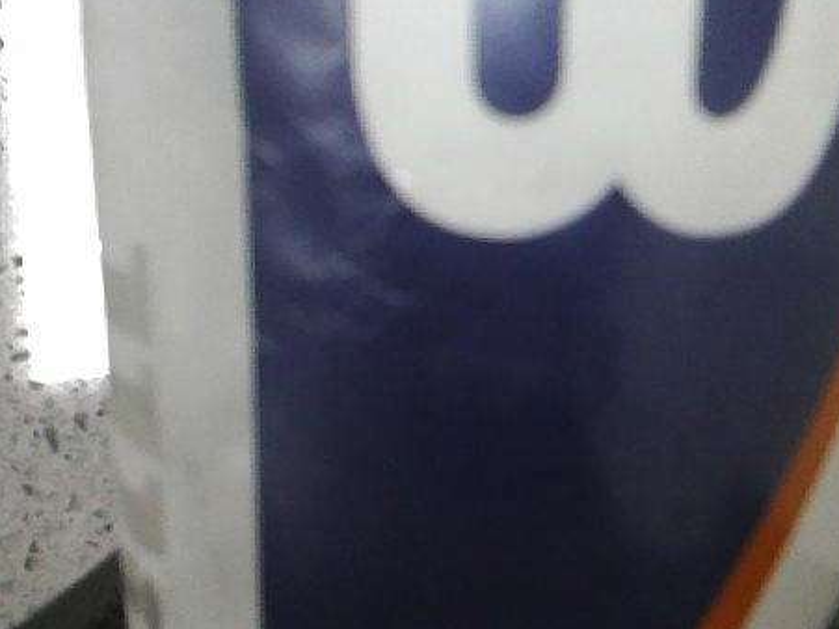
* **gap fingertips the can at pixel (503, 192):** 69 millimeters
